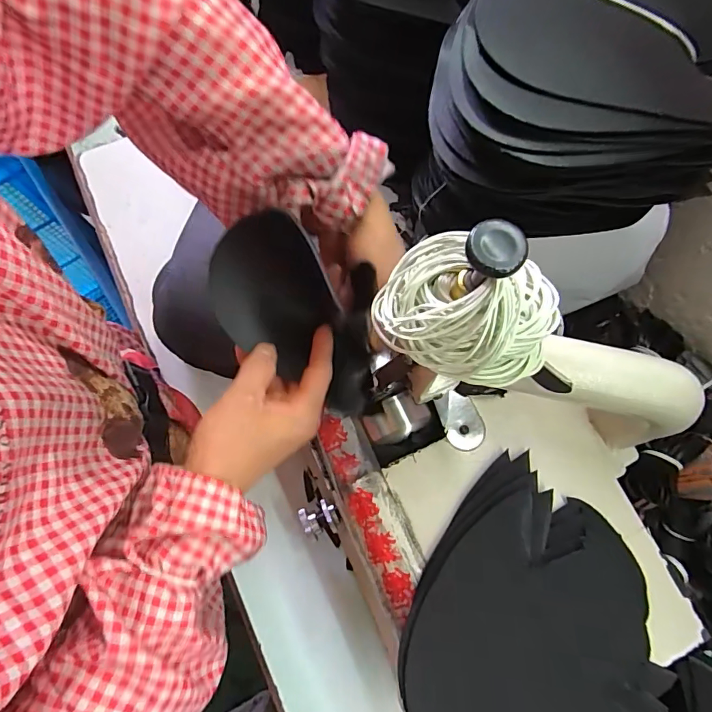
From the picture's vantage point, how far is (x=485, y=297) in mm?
181

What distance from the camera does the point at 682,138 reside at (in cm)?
25.9

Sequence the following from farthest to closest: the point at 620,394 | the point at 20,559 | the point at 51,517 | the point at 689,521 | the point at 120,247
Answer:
the point at 120,247, the point at 689,521, the point at 620,394, the point at 51,517, the point at 20,559

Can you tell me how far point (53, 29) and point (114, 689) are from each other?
35.0 cm

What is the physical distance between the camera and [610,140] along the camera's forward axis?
0.842 feet

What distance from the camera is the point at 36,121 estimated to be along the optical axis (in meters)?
0.284

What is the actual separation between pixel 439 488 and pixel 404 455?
0.038 meters

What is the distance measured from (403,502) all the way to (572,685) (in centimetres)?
17.4

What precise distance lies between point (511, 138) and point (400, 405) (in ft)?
0.698

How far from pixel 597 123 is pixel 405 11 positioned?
0.247m

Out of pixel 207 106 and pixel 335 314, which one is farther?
pixel 335 314

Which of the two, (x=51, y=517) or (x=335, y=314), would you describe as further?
(x=335, y=314)

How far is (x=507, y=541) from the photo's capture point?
33.4 cm

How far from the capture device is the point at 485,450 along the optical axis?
0.362 m

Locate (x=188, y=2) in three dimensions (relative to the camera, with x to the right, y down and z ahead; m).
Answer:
(-0.089, -0.187, 0.241)

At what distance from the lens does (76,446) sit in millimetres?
265

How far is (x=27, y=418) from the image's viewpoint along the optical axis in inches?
8.66

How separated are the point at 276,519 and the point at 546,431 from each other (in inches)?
11.47

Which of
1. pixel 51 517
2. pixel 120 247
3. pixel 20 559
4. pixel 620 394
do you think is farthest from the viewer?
pixel 120 247

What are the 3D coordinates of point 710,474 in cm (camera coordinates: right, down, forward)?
(34.1, 11.4, 41.0)

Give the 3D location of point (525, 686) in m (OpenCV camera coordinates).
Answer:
(0.124, 0.241, 0.311)

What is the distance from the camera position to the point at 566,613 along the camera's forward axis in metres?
0.324
